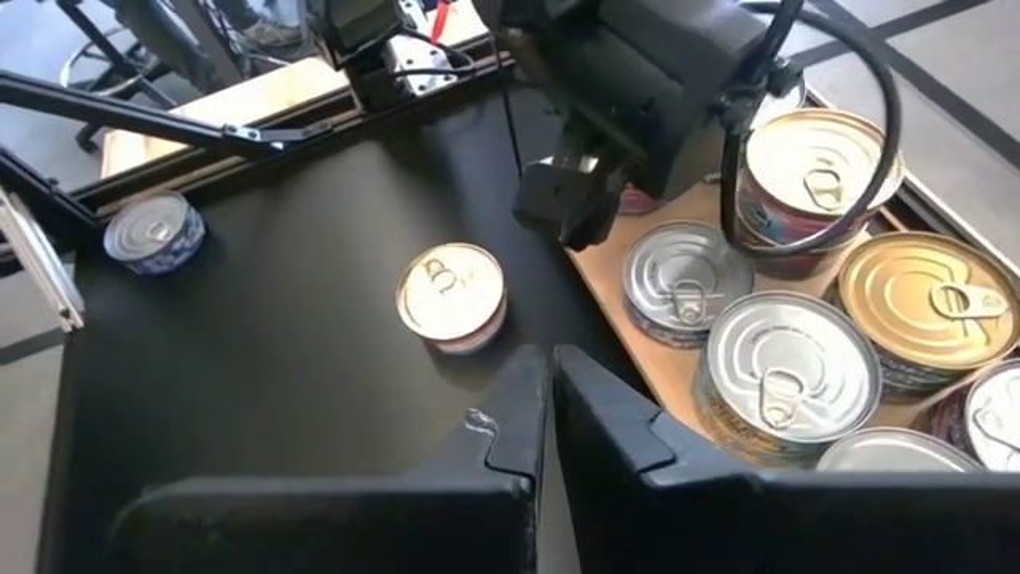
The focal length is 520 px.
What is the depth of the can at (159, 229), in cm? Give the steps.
Physical span ≈ 8.5 cm
Edge pixels: (124, 264), (188, 201)
Apparent span = √((188 - 124)² + (264 - 201)²) = 90 px
Depth = focal length · physical span / apparent span = 520 · 8.5 / 90 = 49.1 cm
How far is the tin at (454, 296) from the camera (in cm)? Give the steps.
Physical span ≈ 8.8 cm
Edge pixels: (425, 341), (485, 250)
Apparent span = √((485 - 425)² + (341 - 250)²) = 109 px
Depth = focal length · physical span / apparent span = 520 · 8.8 / 109 = 42.0 cm
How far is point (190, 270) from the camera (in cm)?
53.0
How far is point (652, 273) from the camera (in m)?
0.35
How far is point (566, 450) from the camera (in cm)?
9.0
